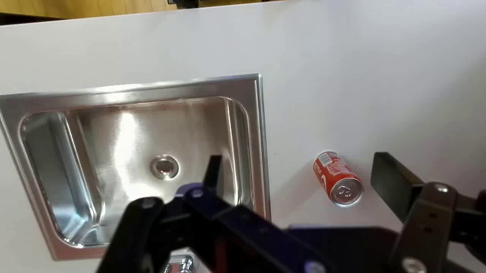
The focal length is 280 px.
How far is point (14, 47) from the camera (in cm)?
46.5
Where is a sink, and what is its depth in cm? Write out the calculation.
Pixel: (256, 151)
Edges: (20, 179), (266, 158)
Span in pixels = sqrt((266 - 20)^2 + (179 - 158)^2) = 247 px
Physical span ≈ 48.2 cm
Depth = focal length * physical span / span in pixels = 280 * 48.2 / 247 = 54.6 cm
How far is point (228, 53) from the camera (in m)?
0.468
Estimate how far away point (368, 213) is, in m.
0.579
